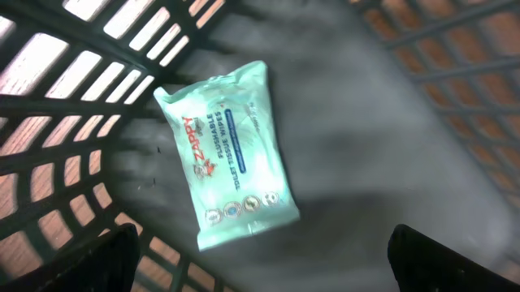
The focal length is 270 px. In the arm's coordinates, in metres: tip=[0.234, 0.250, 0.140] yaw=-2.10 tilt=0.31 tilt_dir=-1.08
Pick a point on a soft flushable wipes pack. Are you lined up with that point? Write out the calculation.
Soft flushable wipes pack: pixel (217, 110)
Where the gripper would land: (237, 163)
Error right in the image ≈ -0.015 m
Error up in the image ≈ 0.040 m
Image right, in the arm's axes = (cos(yaw), sin(yaw)) = (cos(-2.10), sin(-2.10)) = (-0.505, -0.863)
Image up, in the arm's axes = (-sin(yaw), cos(yaw)) = (0.863, -0.505)
Move = error right * image right + error up * image up = -0.015 * (-0.505, -0.863) + 0.040 * (0.863, -0.505) = (0.042, -0.007) m
Target = tip + move = (0.234, 0.250) + (0.042, -0.007) = (0.276, 0.243) m
Distance to move = sqrt(0.042^2 + (-0.007)^2) = 0.043 m
Lined up (within 0.02 m)? 0.043 >= 0.02, so no
